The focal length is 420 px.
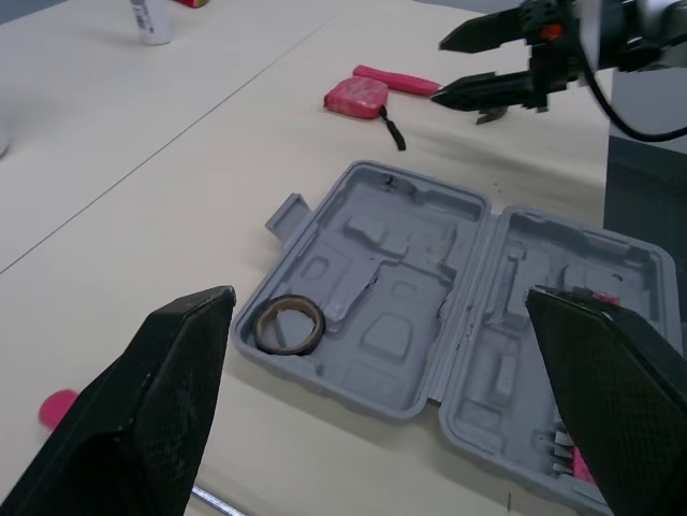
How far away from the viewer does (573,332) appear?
0.268 feet

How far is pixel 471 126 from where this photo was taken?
0.442 metres

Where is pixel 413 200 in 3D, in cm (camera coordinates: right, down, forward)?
(5.6, -4.9, 35.1)

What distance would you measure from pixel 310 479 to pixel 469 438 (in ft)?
0.273

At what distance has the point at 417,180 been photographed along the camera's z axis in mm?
347

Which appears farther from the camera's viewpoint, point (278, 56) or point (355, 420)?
point (278, 56)

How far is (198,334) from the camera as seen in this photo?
0.076 meters

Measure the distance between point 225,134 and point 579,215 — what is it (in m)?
0.337

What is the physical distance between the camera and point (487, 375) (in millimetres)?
245

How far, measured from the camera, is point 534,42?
1.012ft

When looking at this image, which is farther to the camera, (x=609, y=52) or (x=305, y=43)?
(x=305, y=43)

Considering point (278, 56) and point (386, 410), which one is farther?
point (278, 56)

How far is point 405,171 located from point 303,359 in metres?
0.182

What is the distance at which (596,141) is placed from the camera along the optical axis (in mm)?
428

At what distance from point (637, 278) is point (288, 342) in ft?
0.808

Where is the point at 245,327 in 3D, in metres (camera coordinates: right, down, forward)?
(-0.061, 0.040, 0.255)

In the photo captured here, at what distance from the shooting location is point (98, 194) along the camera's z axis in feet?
1.200

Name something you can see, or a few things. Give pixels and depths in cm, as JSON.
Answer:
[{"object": "tape roll", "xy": [286, 324], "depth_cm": 26.5}]
